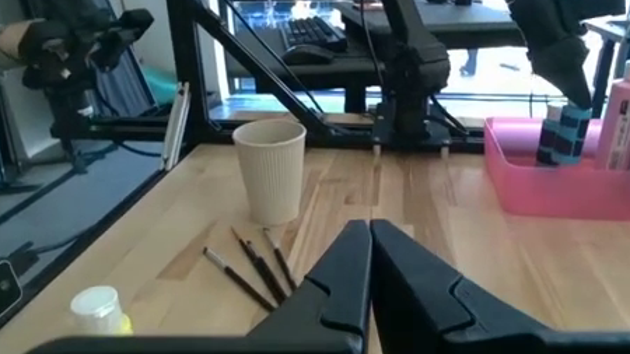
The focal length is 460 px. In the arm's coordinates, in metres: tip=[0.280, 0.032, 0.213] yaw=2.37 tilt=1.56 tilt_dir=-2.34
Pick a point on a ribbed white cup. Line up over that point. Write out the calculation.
Ribbed white cup: at (265, 132)
Spot straight below the gripper: below the picture
Error right in the picture ≈ -0.098 m
Error up in the picture ≈ 0.425 m
Picture right, in the arm's axes = (cos(yaw), sin(yaw)) = (cos(2.37), sin(2.37)) = (-0.717, 0.697)
Picture up, in the arm's axes = (-sin(yaw), cos(yaw)) = (-0.697, -0.717)
Move = error right × picture right + error up × picture up = -0.098 × (-0.717, 0.697) + 0.425 × (-0.697, -0.717) = (-0.226, -0.373) m
New position = tip + move = (0.280, 0.032) + (-0.226, -0.373) = (0.054, -0.341) m
Length of the move = √((-0.226)² + (-0.373)²) = 0.436 m
Lined up before the move (within 0.02 m)? 0.436 ≥ 0.02, so no
